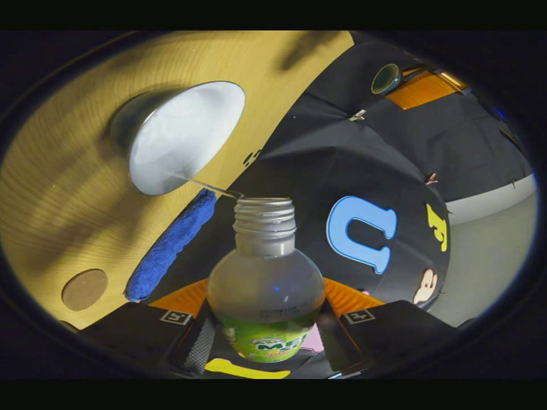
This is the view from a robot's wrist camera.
Find the depth of the point at (272, 173).
=> roughly 64.1 cm
How far does the camera sit from the point at (289, 271)?
=> roughly 8.5 cm
What depth would a depth sensor at the camera report for the point at (399, 222)?
=> roughly 57.0 cm
ok so the point at (244, 247) and the point at (245, 177), which one is further away from the camera in this shot
=> the point at (245, 177)
Let me know how far beyond the point at (302, 282) the point at (317, 109) sits along the viewing direction.
=> roughly 50.8 cm
How far is the point at (245, 177) from the point at (289, 271)?
=> roughly 56.2 cm
What distance separates the point at (399, 222) from the point at (302, 282)?
=> roughly 71.0 cm
